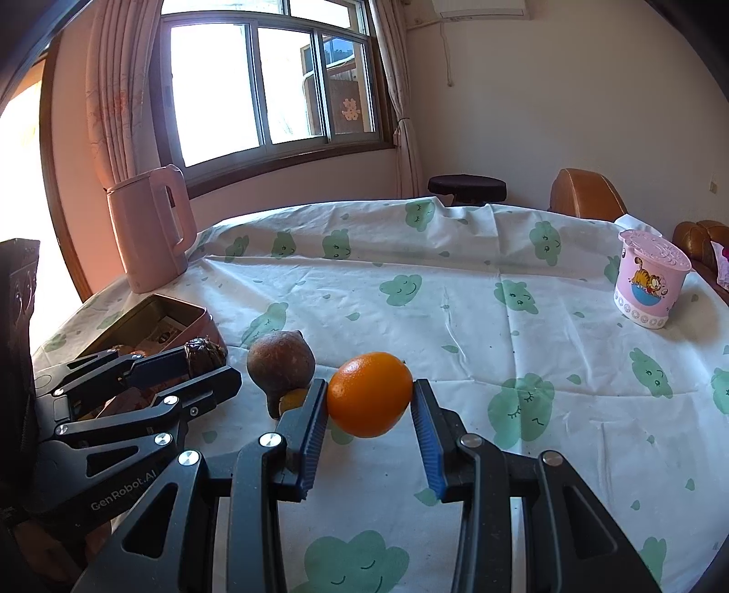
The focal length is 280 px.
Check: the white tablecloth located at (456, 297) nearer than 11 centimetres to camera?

No

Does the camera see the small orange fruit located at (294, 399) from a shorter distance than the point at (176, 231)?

Yes

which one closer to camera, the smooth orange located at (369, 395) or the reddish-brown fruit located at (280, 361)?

Looking at the smooth orange located at (369, 395) and the reddish-brown fruit located at (280, 361), what sits nearer the lens is the smooth orange.

